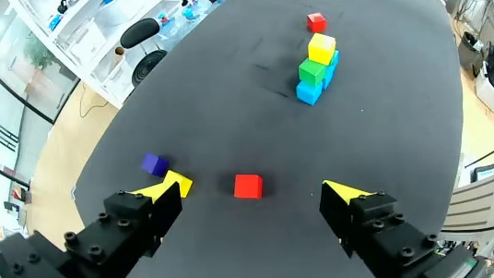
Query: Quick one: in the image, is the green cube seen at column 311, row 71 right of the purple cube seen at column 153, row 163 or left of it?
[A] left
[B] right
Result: B
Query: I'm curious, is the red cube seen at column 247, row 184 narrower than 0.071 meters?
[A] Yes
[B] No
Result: A
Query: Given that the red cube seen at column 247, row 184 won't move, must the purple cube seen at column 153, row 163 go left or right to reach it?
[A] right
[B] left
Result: A
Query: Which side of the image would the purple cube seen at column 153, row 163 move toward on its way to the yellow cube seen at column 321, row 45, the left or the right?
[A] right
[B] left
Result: A
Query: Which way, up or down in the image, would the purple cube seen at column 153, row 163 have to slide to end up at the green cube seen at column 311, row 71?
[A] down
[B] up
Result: B
